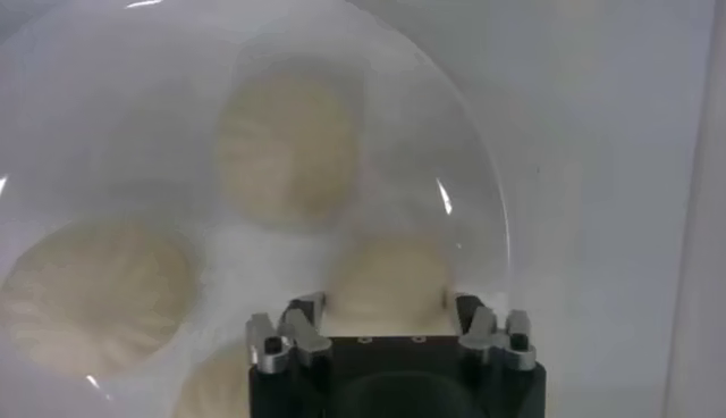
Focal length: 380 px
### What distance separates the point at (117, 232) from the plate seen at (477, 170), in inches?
9 inches.

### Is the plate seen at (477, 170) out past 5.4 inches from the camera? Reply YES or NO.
YES.

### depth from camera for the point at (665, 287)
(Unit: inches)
12 inches.

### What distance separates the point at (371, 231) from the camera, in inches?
10 inches.

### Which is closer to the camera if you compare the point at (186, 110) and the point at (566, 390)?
The point at (186, 110).

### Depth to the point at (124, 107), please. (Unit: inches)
9 inches.

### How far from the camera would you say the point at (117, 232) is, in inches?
9 inches.

